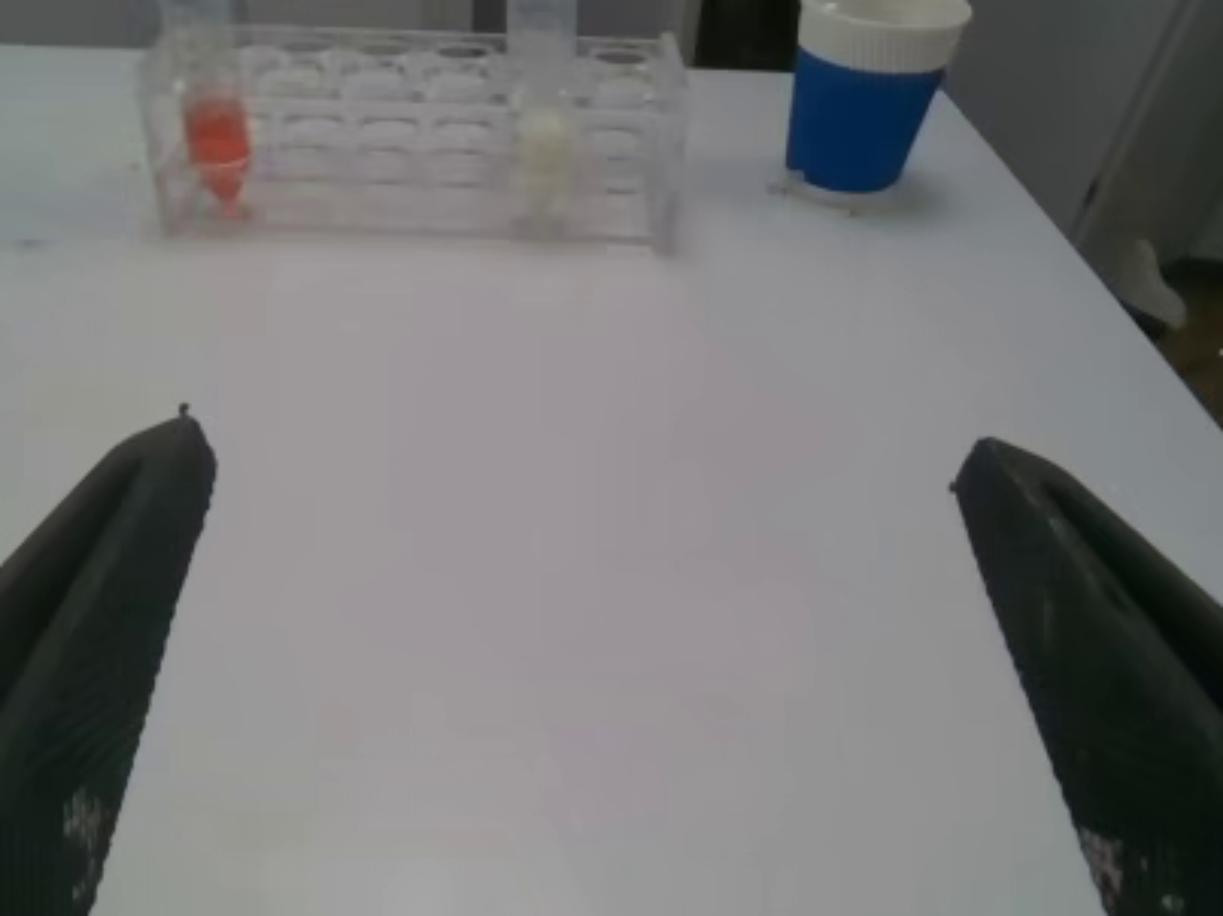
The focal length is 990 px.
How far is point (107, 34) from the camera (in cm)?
131.9
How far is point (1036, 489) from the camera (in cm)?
10.6
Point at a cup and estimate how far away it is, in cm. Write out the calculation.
Pixel: (884, 22)
Edges: (796, 84), (929, 97)
Span in pixels = sqrt((929 - 796)**2 + (97 - 84)**2) = 134 px
True span ~ 6.1 cm
Depth = focal length * true span / span in pixels = 990 * 6.1 / 134 = 45.1 cm
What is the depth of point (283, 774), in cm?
25.2
